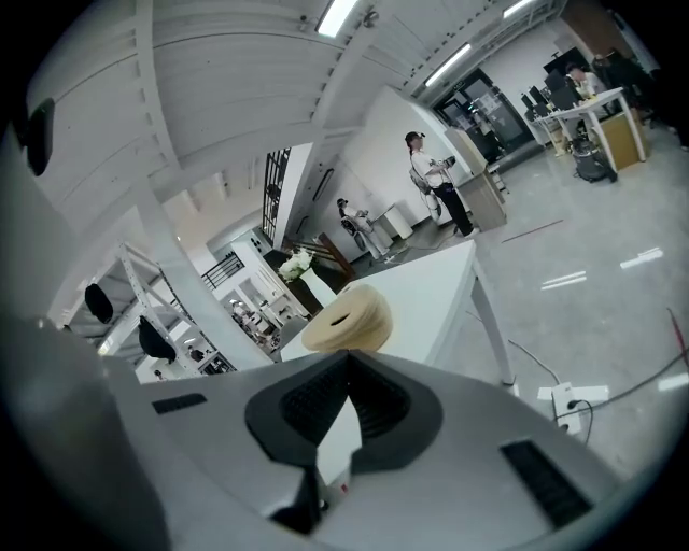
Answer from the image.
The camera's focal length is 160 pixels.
i need the depth for the surface at (339, 229)
Answer:
4.64 metres
How much extra depth does the surface at (305, 127) have over the surface at (319, 297)?
Answer:
1.09 metres
Need the closer of the surface at (381, 128) and the surface at (473, 193) to the camera.
Answer:
the surface at (473, 193)
Checking: how far is the surface at (312, 202) from my camera right now?
Answer:
4.51 metres
Depth of the surface at (443, 228) from the viewer?
Answer:
2.77 metres
